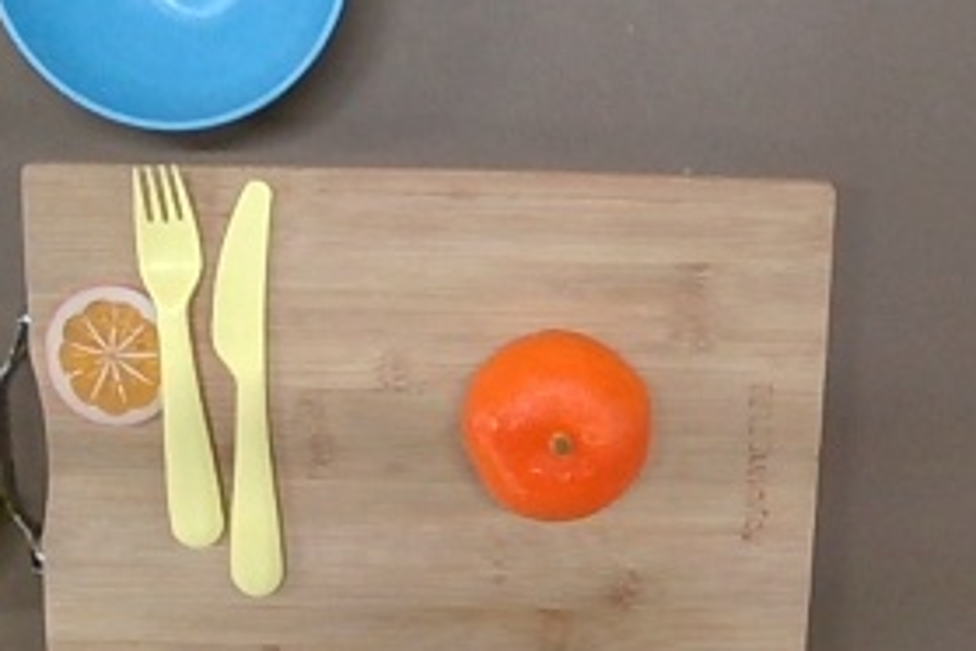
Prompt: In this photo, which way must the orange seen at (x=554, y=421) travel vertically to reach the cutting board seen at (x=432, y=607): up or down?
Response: Down

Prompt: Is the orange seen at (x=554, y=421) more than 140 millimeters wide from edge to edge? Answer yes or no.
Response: No

